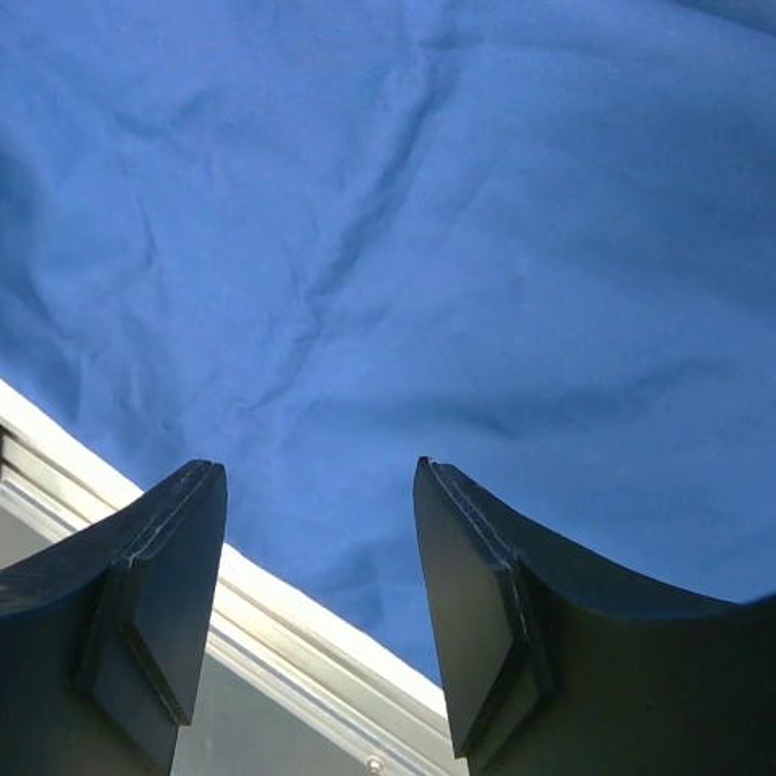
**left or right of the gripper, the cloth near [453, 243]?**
Right

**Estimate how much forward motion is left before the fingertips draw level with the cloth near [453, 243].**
11.2 centimeters

